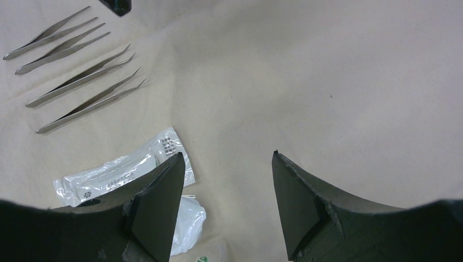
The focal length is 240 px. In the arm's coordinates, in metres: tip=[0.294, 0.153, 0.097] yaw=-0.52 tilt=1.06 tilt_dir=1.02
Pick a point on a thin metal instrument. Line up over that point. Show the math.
Thin metal instrument: pixel (45, 37)
Spot straight below the gripper: (224, 163)
Error right in the image ≈ -0.187 m
Error up in the image ≈ 0.129 m
Image right, in the arm's axes = (cos(yaw), sin(yaw)) = (cos(-0.52), sin(-0.52)) = (0.868, -0.497)
Image up, in the arm's axes = (-sin(yaw), cos(yaw)) = (0.497, 0.868)
Move = error right · image right + error up · image up = -0.187 · (0.868, -0.497) + 0.129 · (0.497, 0.868) = (-0.098, 0.205) m
Goal = tip + move = (0.294, 0.153) + (-0.098, 0.205) = (0.196, 0.358) m
Distance to move = √((-0.098)² + 0.205²) = 0.227 m
Lined up before the move (within 0.02 m)? 0.227 ≥ 0.02, so no
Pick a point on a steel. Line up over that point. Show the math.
Steel: pixel (89, 106)
Spot straight below the gripper: (224, 163)
Error right in the image ≈ -0.137 m
Error up in the image ≈ 0.056 m
Image right, in the arm's axes = (cos(yaw), sin(yaw)) = (cos(-0.52), sin(-0.52)) = (0.868, -0.497)
Image up, in the arm's axes = (-sin(yaw), cos(yaw)) = (0.497, 0.868)
Move = error right · image right + error up · image up = -0.137 · (0.868, -0.497) + 0.056 · (0.497, 0.868) = (-0.091, 0.117) m
Goal = tip + move = (0.294, 0.153) + (-0.091, 0.117) = (0.203, 0.270) m
Distance to move = √((-0.091)² + 0.117²) = 0.148 m
Lined up before the move (within 0.02 m)? 0.148 ≥ 0.02, so no
